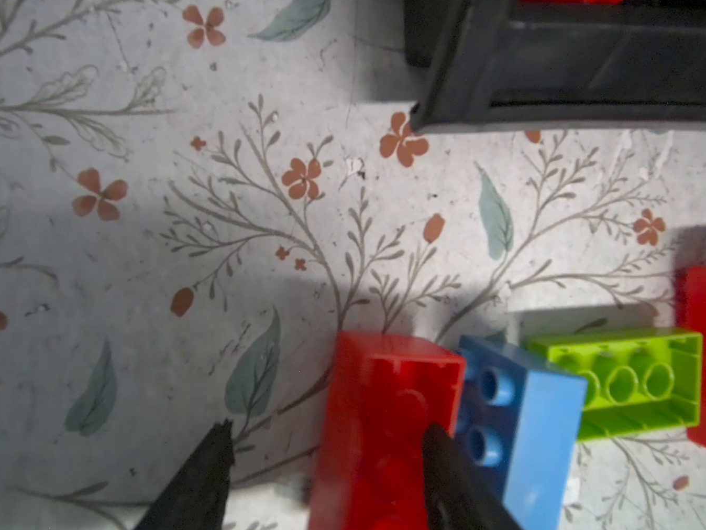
How far apart sideways are the gripper tips and the red lego at (395,387), and in what direction?
right: 18 millimetres

Follow the gripper's pointing line: does it get within 50 millimetres of the lime-green lego at (640,367)?
nope

In the end effector's frame, what's the up/down move from the current aim to the red lego at (395,387)?
up: 18 millimetres

In the direction the gripper is pointing, how far off is the lime-green lego at (640,367)?
31 millimetres

